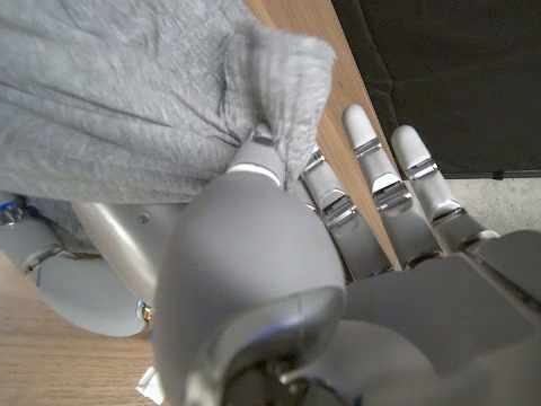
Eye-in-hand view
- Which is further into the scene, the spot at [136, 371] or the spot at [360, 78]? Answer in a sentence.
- The farther one is the spot at [360, 78].
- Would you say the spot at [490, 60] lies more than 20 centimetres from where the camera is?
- Yes.
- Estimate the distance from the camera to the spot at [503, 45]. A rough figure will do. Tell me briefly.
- 39 centimetres from the camera.
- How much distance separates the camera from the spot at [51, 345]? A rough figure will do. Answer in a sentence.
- I'd say 21 centimetres.
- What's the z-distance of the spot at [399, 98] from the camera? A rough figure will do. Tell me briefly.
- Maybe 57 centimetres.
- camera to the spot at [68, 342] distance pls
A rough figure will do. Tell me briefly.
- 21 centimetres or so.
